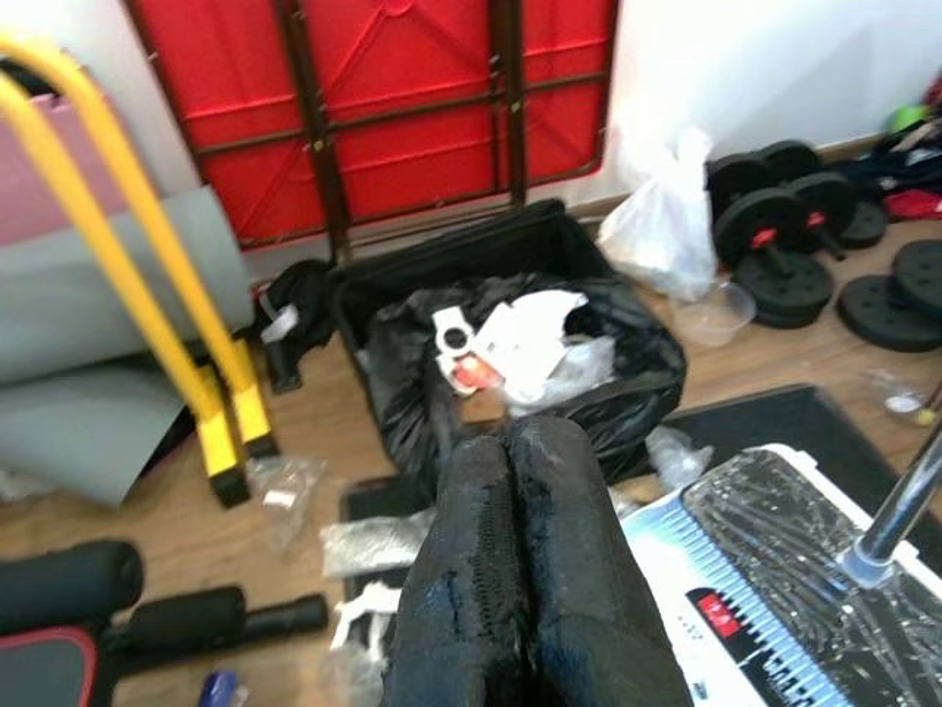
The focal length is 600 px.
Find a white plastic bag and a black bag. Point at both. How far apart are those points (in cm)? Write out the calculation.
White plastic bag: pixel (655, 239), depth: about 135.8 cm
Black bag: pixel (404, 394), depth: about 92.8 cm
Difference across the image: about 61.1 cm
Depth difference = 135.8 - 92.8 = 43.0 cm
Total distance = sqrt(difference across the image^2 + depth difference^2) = sqrt(61.1^2 + 43.0^2) = 74.7 cm
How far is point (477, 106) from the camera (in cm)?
121.4
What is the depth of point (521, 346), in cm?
102.2
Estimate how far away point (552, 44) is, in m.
1.19
